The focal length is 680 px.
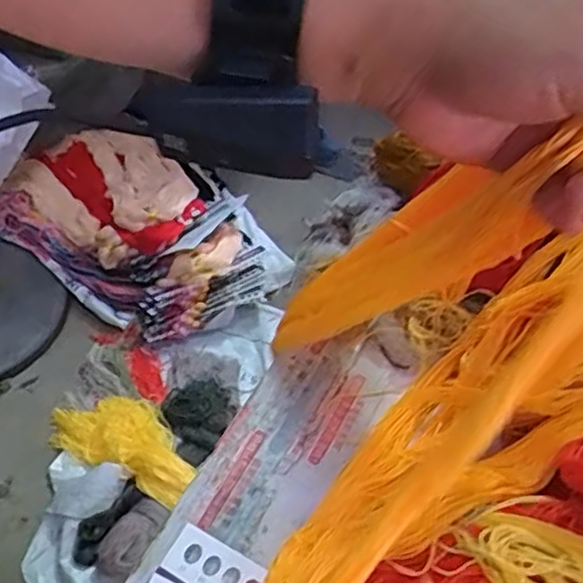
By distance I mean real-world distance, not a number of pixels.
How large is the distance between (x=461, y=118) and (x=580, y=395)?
0.18m

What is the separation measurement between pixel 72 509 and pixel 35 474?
0.422ft

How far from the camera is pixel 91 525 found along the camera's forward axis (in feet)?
3.25

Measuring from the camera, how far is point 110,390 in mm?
1166

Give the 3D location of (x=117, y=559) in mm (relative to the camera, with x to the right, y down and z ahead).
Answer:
(-248, 383, 931)

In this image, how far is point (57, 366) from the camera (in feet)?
4.05

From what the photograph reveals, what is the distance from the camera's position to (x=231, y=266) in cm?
124.7

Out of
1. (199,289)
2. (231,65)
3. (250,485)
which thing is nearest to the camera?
(231,65)

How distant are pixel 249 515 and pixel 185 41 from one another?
10.72 inches

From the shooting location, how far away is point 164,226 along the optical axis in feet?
4.12

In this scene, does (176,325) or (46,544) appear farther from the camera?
(176,325)

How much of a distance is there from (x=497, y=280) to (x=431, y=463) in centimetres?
20.6

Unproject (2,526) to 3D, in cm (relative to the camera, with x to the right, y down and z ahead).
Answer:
(-46.6, 37.8, 103.7)

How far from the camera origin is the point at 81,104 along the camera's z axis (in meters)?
1.89

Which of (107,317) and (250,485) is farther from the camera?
(107,317)

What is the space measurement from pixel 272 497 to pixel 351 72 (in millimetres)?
257

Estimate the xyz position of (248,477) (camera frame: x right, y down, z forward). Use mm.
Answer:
(-28, 119, 425)

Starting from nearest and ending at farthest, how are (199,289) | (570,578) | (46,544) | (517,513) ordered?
(570,578) < (517,513) < (46,544) < (199,289)

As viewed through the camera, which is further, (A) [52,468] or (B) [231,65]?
(A) [52,468]

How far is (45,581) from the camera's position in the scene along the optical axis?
3.180ft

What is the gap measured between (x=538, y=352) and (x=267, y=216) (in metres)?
1.14

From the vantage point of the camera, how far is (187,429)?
108.7cm

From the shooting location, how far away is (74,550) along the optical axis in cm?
98.3
